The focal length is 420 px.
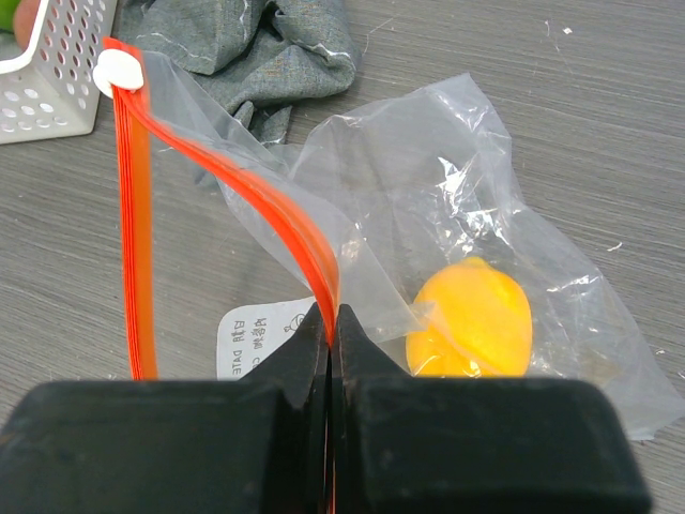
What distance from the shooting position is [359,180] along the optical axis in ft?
1.058

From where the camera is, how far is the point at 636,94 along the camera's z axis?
1.097 ft

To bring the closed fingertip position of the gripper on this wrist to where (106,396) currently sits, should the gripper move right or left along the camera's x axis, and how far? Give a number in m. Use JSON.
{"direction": "left", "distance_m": 0.017}

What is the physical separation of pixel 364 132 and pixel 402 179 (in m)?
0.052

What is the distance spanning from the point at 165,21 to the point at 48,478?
1.340 feet

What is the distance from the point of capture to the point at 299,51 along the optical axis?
314 millimetres

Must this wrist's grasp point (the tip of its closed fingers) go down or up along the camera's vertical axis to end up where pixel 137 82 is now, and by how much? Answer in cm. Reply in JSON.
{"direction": "up", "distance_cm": 8.0}

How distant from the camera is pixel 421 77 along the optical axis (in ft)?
1.167

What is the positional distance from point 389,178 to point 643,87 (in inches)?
8.81

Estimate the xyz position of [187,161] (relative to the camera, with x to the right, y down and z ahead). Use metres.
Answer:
(-0.120, -0.081, 0.337)

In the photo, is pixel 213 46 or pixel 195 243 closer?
pixel 195 243

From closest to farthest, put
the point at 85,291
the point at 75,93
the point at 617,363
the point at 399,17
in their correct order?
1. the point at 617,363
2. the point at 85,291
3. the point at 75,93
4. the point at 399,17

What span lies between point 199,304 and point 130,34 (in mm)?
276

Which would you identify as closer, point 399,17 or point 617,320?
point 617,320

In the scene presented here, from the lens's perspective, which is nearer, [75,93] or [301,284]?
[301,284]

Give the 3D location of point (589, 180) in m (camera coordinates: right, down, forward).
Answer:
(0.186, -0.060, 0.307)

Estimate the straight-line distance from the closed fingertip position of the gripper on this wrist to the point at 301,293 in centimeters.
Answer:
13.9

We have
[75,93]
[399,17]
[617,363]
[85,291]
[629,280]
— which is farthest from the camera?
[399,17]

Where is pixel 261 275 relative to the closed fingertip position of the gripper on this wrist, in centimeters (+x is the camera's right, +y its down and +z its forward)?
(-5.0, -0.8, 14.4)

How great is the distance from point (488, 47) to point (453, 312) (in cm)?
25.7

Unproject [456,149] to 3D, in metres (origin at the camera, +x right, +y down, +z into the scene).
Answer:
(0.091, -0.085, 0.319)

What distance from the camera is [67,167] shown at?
0.342 meters

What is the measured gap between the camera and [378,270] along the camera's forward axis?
284 millimetres

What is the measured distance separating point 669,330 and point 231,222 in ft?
0.986

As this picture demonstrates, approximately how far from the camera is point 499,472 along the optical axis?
30 mm

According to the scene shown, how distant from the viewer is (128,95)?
0.481 feet

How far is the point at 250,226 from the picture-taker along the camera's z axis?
310mm
